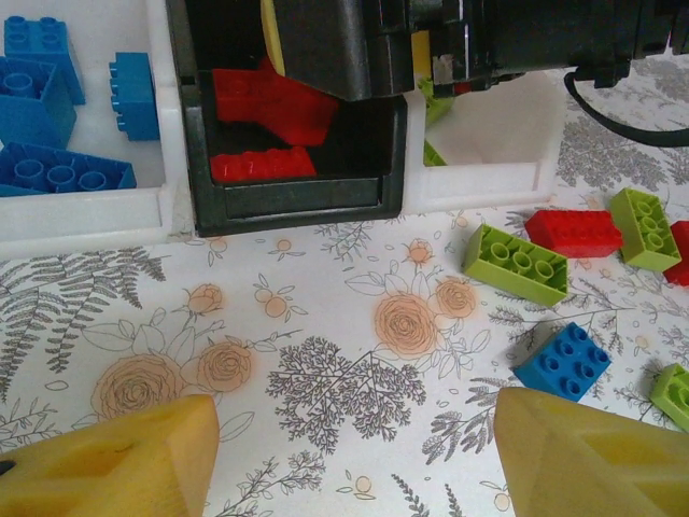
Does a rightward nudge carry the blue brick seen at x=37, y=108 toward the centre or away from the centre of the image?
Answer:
Toward the centre.
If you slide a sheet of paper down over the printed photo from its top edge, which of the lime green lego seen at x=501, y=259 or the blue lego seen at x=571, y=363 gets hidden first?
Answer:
The lime green lego.
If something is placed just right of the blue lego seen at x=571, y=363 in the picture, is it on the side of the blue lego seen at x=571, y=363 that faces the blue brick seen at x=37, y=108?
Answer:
No.
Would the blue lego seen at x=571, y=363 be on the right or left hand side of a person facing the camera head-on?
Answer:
Left.
